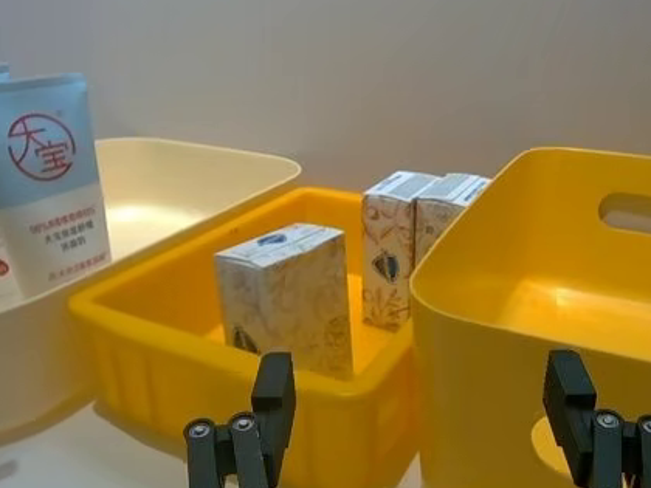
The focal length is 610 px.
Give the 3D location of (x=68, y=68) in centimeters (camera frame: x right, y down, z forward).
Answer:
(-27.0, -18.6, 67.2)

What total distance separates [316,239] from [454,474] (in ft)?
0.442

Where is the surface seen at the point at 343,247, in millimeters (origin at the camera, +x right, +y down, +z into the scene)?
(10, 2, 331)

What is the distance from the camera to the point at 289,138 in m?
0.570

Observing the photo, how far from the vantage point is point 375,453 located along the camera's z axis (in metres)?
0.281

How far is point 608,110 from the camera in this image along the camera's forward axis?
0.430 meters

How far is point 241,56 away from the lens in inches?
22.24

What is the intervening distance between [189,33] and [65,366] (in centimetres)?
35.5

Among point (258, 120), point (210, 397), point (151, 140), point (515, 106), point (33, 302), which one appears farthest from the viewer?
point (151, 140)

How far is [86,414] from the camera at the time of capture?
1.178 ft

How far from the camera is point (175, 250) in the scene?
39.5 centimetres

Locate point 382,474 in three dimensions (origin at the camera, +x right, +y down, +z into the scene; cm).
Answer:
(2.8, 11.3, 29.5)

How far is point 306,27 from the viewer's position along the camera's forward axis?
523 mm

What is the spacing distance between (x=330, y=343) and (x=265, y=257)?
0.070 meters

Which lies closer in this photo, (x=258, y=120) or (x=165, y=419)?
(x=165, y=419)

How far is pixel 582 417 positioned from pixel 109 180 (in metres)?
0.593

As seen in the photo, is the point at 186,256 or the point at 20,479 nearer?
the point at 20,479

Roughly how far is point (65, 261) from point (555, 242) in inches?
13.81

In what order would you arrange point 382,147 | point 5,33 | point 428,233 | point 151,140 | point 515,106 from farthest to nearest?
point 5,33
point 151,140
point 382,147
point 515,106
point 428,233

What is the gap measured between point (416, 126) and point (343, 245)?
212 mm

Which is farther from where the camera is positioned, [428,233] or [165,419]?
[428,233]

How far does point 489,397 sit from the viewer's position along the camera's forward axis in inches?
8.68

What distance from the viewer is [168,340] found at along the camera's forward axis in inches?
11.62
